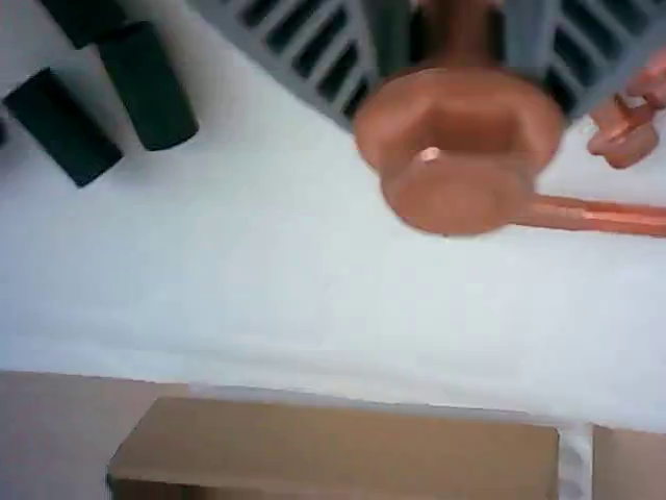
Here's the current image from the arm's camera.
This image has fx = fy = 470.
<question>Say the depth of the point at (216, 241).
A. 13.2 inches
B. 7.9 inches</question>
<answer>B.</answer>
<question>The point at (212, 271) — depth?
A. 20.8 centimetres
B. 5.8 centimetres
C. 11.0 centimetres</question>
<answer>A.</answer>
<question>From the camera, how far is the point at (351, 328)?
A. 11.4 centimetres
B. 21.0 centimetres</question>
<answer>B.</answer>
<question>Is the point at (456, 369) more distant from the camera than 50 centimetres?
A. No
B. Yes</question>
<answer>A.</answer>
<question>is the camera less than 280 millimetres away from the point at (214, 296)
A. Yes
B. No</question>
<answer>A.</answer>
